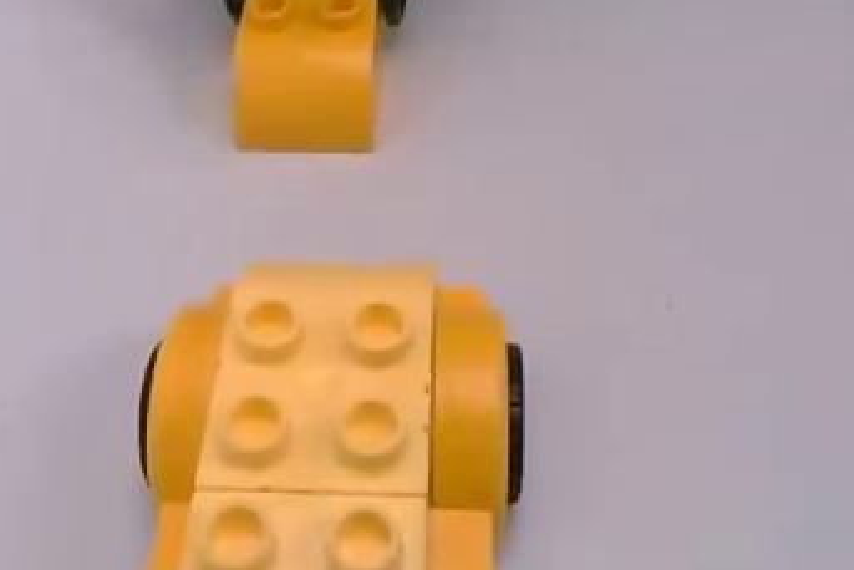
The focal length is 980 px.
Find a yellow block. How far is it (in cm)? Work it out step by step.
Pixel: (312, 13)
Opposite edges: (235, 52), (374, 52)
Apparent size = 374 - 235 = 139 px
Real size ≈ 3.1 cm
Distance from the camera = focal length * real size / apparent size = 980 * 3.1 / 139 = 21.9 cm
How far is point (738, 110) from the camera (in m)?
0.231
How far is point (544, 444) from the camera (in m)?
0.176
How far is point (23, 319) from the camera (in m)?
0.195
